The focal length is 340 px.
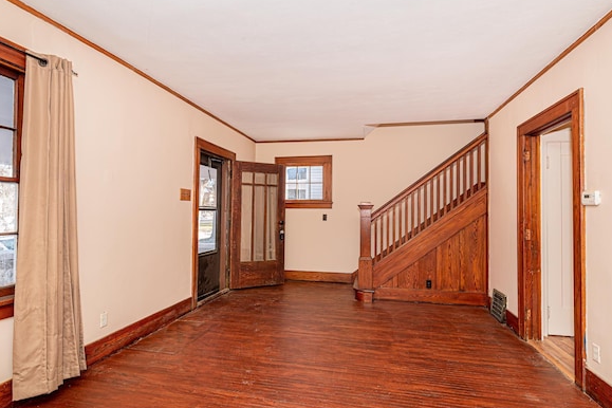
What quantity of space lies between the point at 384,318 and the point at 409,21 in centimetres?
315

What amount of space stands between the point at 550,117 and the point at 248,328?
139 inches

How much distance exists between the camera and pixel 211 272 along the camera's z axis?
5251 mm

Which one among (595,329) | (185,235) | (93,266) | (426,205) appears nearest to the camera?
(595,329)

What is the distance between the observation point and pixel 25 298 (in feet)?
7.15

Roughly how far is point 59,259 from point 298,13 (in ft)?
7.60

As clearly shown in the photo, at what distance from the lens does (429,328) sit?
3.78m

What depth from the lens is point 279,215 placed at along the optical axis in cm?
595

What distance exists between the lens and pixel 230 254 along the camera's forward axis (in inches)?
214

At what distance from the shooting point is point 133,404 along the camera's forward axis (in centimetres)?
227

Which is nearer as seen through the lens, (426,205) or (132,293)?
(132,293)

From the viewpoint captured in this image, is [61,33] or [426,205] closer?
[61,33]

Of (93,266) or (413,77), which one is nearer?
(93,266)

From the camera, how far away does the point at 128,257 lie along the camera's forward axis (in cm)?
325

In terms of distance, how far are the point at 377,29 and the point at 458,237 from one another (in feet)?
10.6

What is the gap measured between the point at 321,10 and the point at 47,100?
6.31ft

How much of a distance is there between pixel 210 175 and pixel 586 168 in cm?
440

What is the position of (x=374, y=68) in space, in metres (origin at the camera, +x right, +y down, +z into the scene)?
(0.64, -1.26, 3.21)

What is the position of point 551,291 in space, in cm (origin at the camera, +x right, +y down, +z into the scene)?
(253, 90, 353)

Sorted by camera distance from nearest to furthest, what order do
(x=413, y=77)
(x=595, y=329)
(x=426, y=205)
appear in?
(x=595, y=329) < (x=413, y=77) < (x=426, y=205)

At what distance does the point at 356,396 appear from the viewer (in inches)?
93.2

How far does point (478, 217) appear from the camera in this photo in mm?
4681

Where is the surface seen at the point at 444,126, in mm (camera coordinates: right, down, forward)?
(2294, -1284, 5703)
